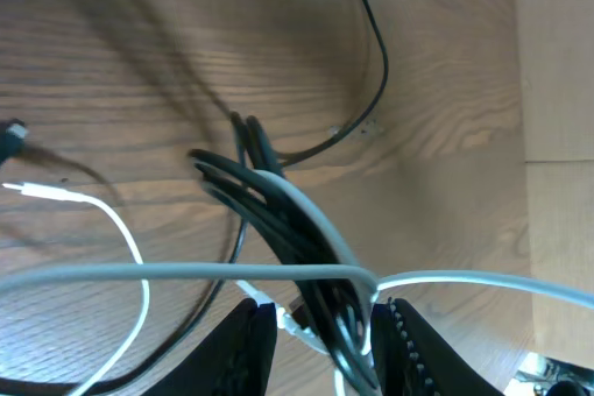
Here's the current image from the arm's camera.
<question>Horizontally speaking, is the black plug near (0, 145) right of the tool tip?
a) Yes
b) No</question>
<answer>b</answer>
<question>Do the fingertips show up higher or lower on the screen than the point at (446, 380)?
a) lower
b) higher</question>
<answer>b</answer>
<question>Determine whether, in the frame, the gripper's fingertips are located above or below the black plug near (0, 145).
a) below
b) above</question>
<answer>a</answer>
